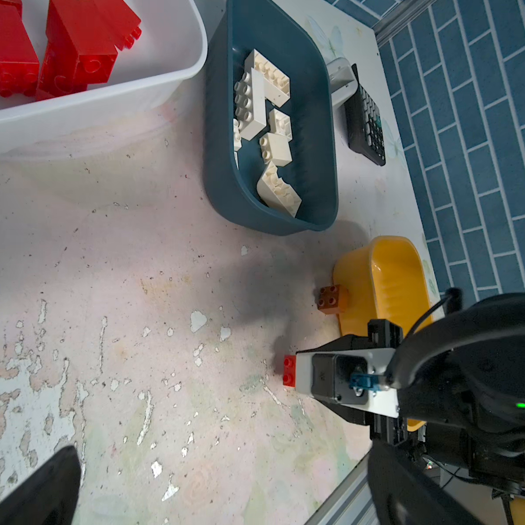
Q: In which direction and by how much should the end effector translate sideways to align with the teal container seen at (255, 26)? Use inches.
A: right 1.7
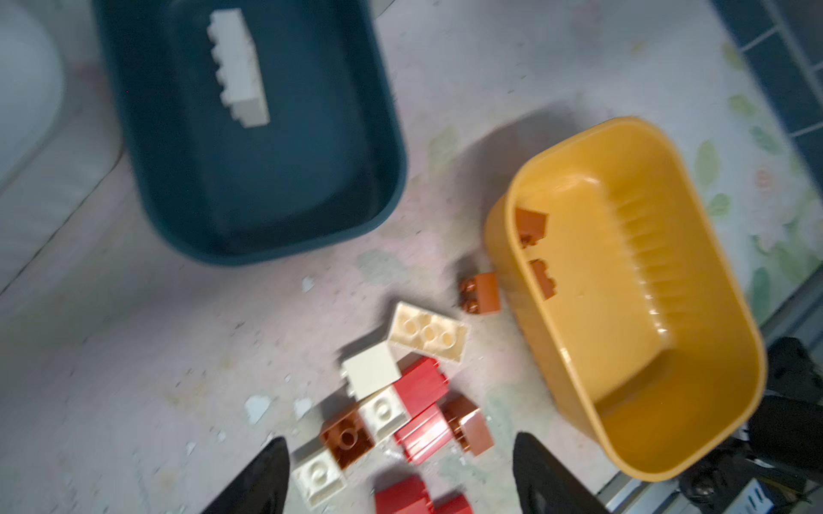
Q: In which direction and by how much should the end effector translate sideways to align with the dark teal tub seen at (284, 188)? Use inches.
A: left 3.7
